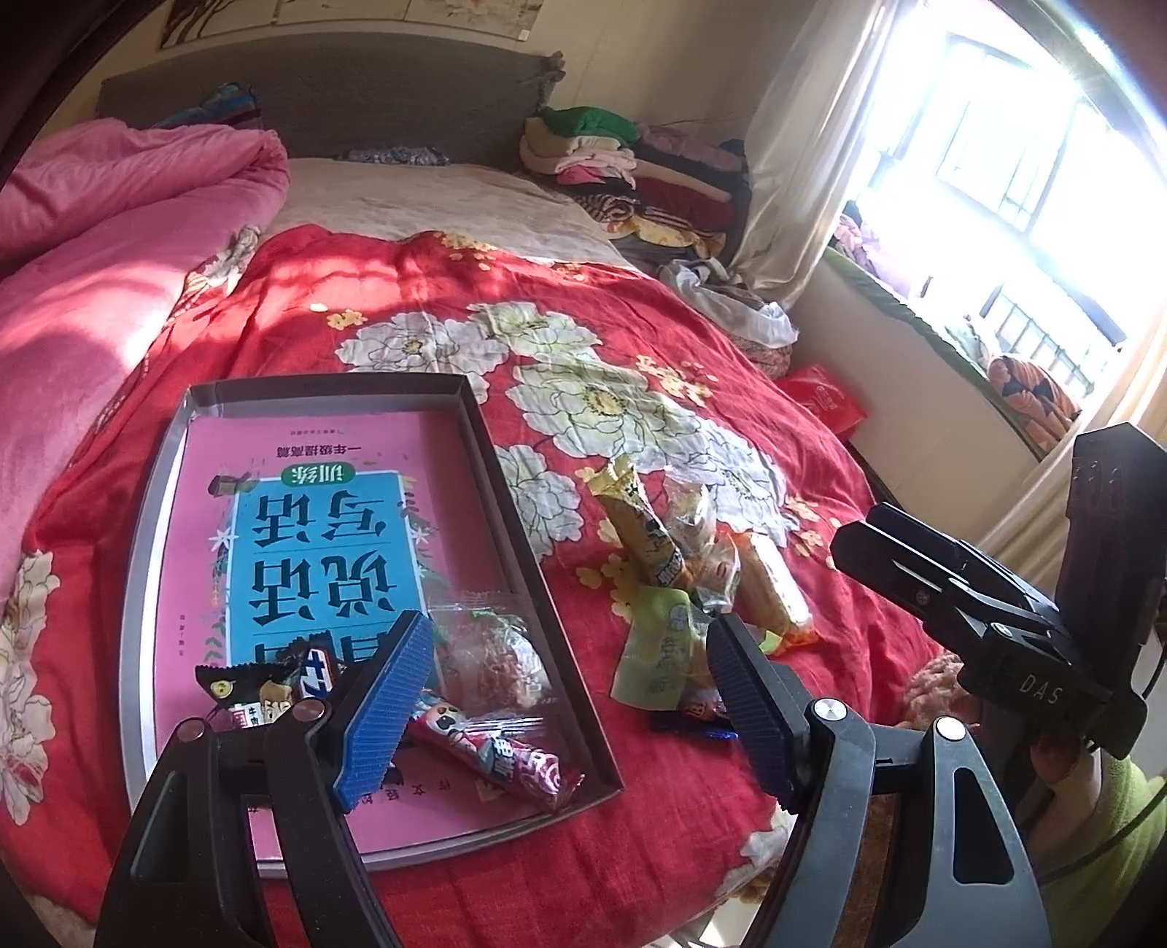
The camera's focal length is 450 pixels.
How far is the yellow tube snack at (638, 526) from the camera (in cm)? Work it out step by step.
Actual span ~ 8.6 cm
Edge pixels: (605, 466), (671, 586)
Span in the image = sqrt((671 - 605)**2 + (586 - 466)**2) = 137 px
Depth = focal length * actual span / span in the image = 450 * 8.6 / 137 = 28.2 cm
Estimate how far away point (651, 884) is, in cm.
16.2
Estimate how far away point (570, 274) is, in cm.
65.9
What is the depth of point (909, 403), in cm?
129.1
